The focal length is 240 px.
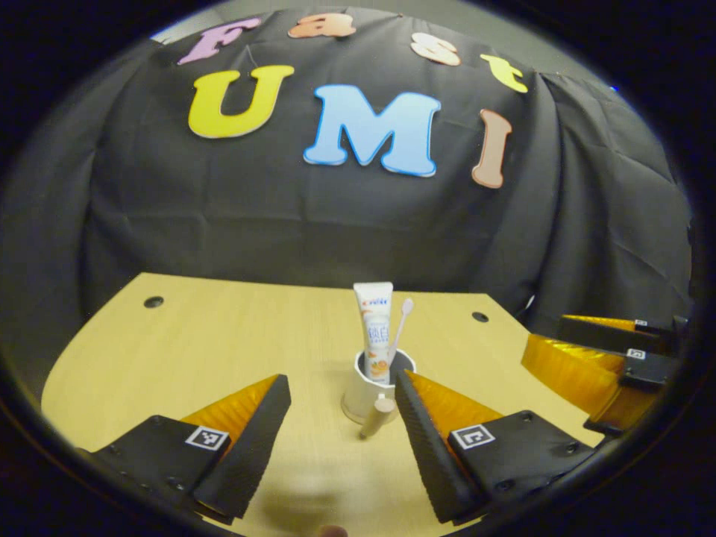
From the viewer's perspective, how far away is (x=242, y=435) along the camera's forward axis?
6.4cm

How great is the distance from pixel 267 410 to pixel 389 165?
781 mm

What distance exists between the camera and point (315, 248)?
2.588 ft

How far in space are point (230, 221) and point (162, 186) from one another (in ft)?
1.08

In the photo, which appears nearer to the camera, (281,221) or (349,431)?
(349,431)

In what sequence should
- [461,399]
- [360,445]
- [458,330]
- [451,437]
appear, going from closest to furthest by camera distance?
[451,437]
[461,399]
[360,445]
[458,330]

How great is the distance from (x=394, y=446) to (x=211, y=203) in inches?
34.65

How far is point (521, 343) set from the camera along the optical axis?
0.60 meters

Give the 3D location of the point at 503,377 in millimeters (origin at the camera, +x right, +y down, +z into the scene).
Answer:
(371, 302, 458)

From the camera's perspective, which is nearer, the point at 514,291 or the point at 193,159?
the point at 193,159

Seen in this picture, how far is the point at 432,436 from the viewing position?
70mm

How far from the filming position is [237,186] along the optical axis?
2.157 feet

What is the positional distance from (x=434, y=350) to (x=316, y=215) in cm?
57.4

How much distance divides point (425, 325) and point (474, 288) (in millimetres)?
373

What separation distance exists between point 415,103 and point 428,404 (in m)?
0.92

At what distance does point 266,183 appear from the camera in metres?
0.68

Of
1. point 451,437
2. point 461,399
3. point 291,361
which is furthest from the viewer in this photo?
point 291,361

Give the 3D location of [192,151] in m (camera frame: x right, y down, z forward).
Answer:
(-0.545, -0.463, 0.571)

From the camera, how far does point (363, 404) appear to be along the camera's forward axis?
32.3cm

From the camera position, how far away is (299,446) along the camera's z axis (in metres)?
0.27

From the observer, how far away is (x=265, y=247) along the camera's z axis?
2.472 feet

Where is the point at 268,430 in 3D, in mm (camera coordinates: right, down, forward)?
(-41, 88, 83)
